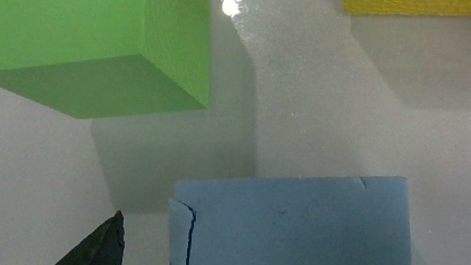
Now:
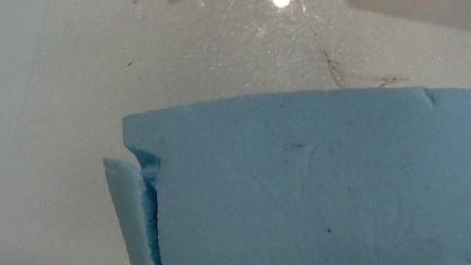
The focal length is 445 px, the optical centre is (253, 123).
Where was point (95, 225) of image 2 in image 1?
out of view
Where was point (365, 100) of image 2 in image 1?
moved
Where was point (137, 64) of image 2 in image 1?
out of view
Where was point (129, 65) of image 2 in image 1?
out of view
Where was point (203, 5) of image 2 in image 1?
out of view
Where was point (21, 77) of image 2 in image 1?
out of view
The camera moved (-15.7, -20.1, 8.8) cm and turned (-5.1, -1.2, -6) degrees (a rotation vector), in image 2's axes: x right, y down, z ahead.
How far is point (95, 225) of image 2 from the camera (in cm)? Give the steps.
In image 1: out of view, so can't triangulate
Estimated depth ≈ 17.3 cm
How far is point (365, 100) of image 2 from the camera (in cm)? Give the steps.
In image 1: it moved, so can't triangulate
Estimated depth ≈ 6.7 cm
